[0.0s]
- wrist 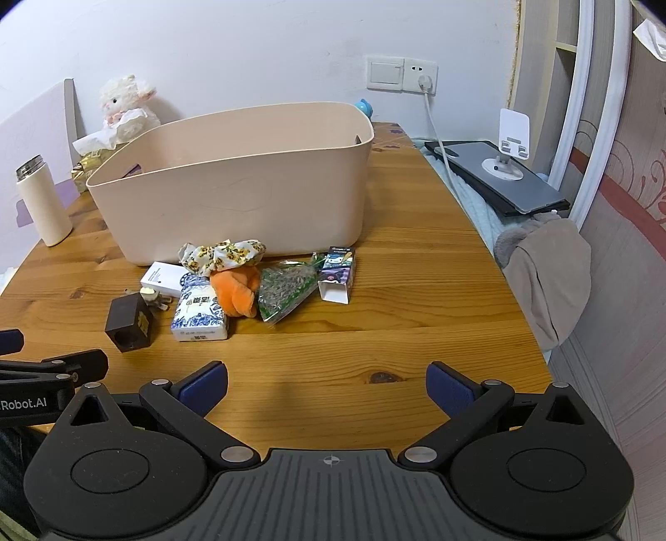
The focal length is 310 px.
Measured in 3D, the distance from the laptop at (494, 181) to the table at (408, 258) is 38.4 cm.
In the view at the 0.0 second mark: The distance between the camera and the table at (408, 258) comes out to 31.1 cm.
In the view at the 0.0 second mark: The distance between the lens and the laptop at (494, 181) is 53.4 cm.
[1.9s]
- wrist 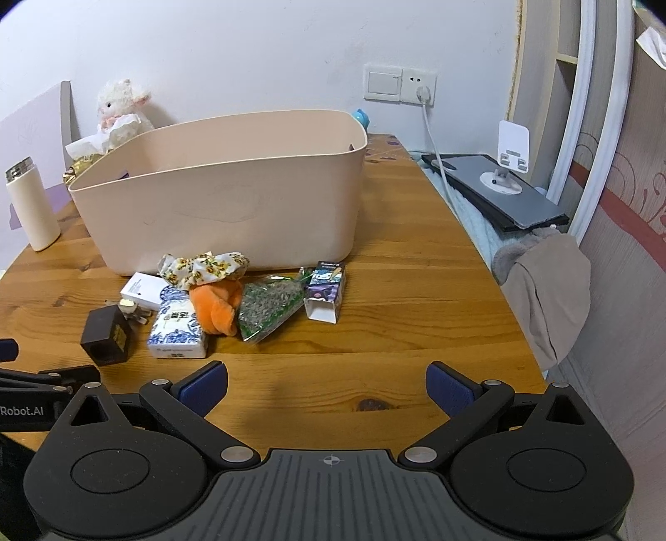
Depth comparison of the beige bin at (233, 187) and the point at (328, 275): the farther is the point at (328, 275).
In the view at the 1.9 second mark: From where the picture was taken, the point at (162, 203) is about 22.1 cm away.
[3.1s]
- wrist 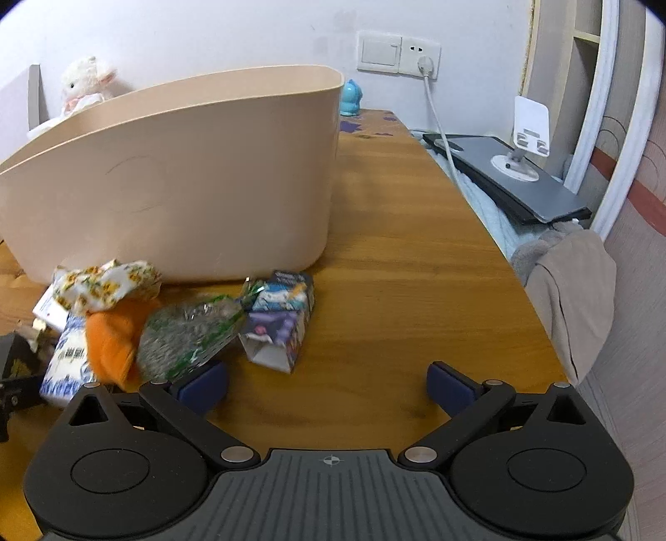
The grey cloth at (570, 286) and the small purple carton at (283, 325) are 39.9 cm apart.
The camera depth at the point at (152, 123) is 10.6 cm.
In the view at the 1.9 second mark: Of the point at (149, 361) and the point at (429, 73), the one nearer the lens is the point at (149, 361).
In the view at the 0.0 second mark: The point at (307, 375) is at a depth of 22.2 cm.
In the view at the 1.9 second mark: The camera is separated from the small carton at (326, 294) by 24.2 cm.
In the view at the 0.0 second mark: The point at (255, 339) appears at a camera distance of 24.6 cm.
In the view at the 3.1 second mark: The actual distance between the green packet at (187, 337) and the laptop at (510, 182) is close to 51.4 cm.
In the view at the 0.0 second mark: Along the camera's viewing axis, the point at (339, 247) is 28.9 cm out.
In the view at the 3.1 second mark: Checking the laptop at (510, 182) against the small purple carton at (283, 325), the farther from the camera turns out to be the laptop.
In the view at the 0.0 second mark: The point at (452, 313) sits 25.9 cm from the camera.
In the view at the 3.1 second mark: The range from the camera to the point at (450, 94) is 54.2 cm.
